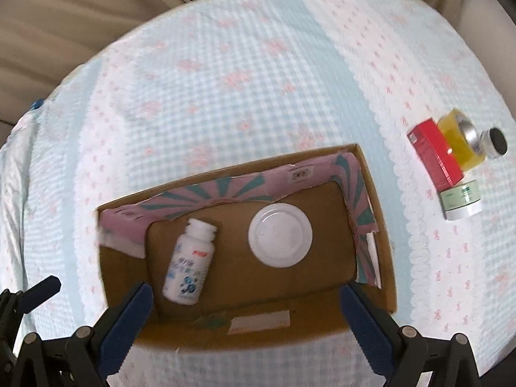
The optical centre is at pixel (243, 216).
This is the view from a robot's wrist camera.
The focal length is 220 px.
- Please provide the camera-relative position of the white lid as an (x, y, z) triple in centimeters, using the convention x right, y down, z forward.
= (3.7, 2.2, 21.4)
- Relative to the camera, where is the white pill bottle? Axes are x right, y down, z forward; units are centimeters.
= (-6.3, 5.3, 25.2)
